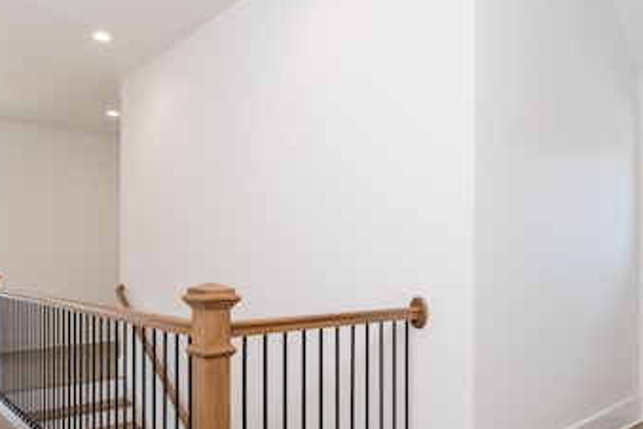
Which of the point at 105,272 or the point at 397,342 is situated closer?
the point at 397,342

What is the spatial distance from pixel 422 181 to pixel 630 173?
6.97 feet

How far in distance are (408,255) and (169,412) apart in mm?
2929

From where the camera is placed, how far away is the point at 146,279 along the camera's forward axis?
4.82 metres

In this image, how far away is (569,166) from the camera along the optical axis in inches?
127

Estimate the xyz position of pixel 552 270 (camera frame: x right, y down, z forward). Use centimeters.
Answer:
(128, 33, 299)

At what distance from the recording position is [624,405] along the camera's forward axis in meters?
3.63

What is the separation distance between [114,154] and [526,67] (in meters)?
6.30

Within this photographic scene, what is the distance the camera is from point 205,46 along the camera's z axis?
422cm

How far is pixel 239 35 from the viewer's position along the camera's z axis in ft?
12.7

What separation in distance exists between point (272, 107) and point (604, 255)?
2.39 m

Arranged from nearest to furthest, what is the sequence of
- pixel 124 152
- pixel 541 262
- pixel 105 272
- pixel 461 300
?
pixel 461 300
pixel 541 262
pixel 124 152
pixel 105 272

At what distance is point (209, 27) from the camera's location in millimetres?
4182

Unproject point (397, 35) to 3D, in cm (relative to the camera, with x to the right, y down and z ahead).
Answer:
(38, -91, 283)

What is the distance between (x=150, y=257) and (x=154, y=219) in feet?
1.19

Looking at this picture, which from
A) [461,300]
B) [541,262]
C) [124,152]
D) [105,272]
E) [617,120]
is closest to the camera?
[461,300]

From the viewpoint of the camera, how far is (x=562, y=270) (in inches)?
121

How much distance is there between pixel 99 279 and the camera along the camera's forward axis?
7270mm

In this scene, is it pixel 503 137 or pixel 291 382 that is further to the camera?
pixel 291 382

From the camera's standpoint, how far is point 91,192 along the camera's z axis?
24.1 feet

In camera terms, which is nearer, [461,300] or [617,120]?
[461,300]

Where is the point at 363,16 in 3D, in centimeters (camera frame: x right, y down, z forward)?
(22, -108, 302)

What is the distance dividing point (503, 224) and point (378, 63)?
1080 millimetres
